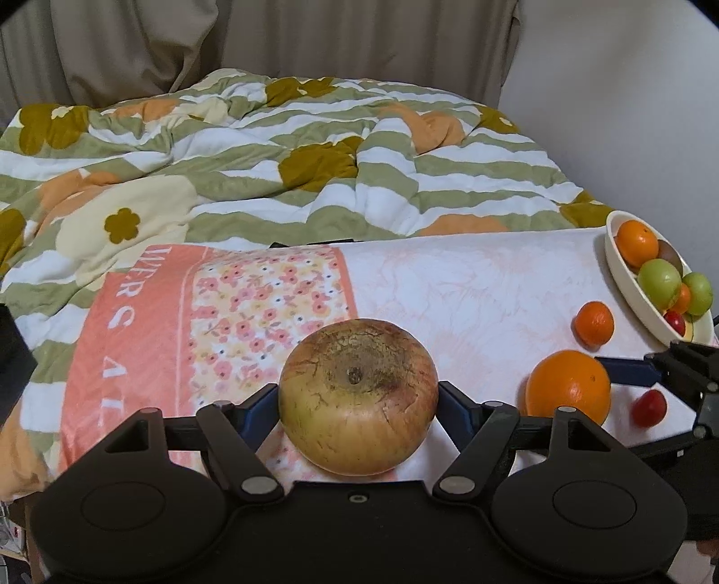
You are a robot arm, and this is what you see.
A string stretched from the spot at (351, 248) to the spot at (531, 388) would measure 16.7 cm.
Depth comparison of the spot at (531, 388) and the spot at (424, 231): the farther is the spot at (424, 231).
In the comparison between the spot at (126, 344) and the spot at (222, 66), the closer to the camera is the spot at (126, 344).
In this photo, of the spot at (608, 294) and the spot at (210, 321), the one closer to the camera is the spot at (210, 321).
The camera's distance to the spot at (351, 248) comes out to 26.1 cm.
A straight line from the spot at (424, 231) to the spot at (210, 321) would be 41.7 cm long.
The vector from the spot at (608, 294) to the spot at (126, 344) has a length of 41.1 cm.
